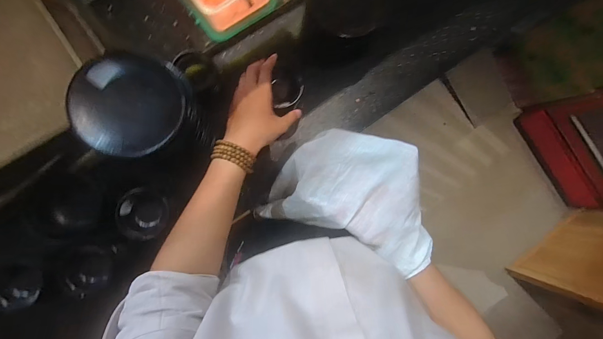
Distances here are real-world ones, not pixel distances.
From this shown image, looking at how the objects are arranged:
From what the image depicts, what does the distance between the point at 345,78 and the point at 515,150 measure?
5.412 ft

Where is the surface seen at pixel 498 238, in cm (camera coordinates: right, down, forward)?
(122.5, 43.1, 161.3)

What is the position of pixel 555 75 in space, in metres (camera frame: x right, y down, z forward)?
(1.340, -0.494, 1.365)

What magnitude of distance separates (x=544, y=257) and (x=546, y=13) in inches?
52.91

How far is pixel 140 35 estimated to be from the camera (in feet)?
1.770

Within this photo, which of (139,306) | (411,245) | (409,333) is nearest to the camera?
(409,333)

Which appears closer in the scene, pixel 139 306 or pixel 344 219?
pixel 139 306

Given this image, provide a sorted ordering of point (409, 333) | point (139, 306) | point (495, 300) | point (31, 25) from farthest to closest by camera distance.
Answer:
1. point (495, 300)
2. point (31, 25)
3. point (139, 306)
4. point (409, 333)

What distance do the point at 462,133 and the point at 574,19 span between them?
67.1 centimetres

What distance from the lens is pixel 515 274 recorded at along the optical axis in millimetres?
1517

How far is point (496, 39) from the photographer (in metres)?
1.535

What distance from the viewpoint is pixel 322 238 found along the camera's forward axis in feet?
1.256

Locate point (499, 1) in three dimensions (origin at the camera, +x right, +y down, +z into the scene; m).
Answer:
(1.107, -0.942, 1.448)

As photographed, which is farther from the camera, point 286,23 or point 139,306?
point 286,23

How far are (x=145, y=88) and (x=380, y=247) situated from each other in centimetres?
39.5

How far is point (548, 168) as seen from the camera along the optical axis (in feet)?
5.151

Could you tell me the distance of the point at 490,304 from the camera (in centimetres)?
155.1

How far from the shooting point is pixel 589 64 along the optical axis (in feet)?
4.013

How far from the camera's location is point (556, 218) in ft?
5.163

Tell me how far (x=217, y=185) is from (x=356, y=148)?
200 millimetres

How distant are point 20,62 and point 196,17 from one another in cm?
30.7

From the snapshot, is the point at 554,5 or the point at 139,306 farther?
the point at 554,5

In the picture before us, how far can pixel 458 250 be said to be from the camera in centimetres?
168.2
